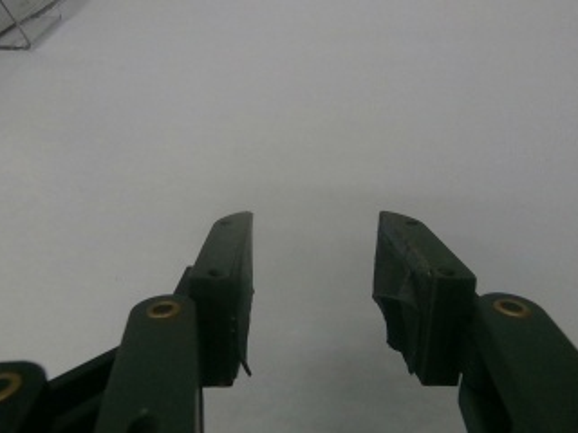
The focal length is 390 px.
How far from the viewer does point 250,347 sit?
13.3cm

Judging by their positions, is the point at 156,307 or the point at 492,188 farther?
the point at 492,188

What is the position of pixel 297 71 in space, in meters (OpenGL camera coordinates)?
(0.004, 0.083, -0.225)

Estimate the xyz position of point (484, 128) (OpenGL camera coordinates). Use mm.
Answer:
(88, 39, -179)

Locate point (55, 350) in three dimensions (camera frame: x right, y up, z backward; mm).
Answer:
(-86, -50, -141)

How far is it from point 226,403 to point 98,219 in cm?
10.4

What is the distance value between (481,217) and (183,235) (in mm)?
119

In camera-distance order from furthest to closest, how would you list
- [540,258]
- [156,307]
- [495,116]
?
[495,116] → [540,258] → [156,307]

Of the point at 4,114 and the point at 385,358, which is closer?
the point at 385,358

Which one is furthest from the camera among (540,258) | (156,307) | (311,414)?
(540,258)

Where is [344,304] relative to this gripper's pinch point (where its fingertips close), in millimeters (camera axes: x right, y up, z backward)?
(13, -24, -25)

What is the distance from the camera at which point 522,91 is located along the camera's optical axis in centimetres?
19.0

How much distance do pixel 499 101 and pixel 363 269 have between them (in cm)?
11.2

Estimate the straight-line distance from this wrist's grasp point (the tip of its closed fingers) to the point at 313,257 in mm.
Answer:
39

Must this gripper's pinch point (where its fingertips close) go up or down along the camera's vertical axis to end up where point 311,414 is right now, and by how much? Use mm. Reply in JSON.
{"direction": "down", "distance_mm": 53}

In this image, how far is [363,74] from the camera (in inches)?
8.44

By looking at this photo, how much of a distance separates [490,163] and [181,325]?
0.150 m

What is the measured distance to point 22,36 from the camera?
0.979 feet

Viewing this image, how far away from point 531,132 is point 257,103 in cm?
13.1

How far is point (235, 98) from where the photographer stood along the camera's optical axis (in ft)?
0.715

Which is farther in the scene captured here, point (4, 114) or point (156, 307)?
point (4, 114)

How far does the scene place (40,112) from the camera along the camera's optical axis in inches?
9.34

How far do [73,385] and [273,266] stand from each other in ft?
0.308

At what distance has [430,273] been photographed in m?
0.073

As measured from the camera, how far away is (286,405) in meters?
0.121

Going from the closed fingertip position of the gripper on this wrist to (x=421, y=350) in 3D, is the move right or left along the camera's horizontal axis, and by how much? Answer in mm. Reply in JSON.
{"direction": "right", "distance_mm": 20}

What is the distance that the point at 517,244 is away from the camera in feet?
0.468
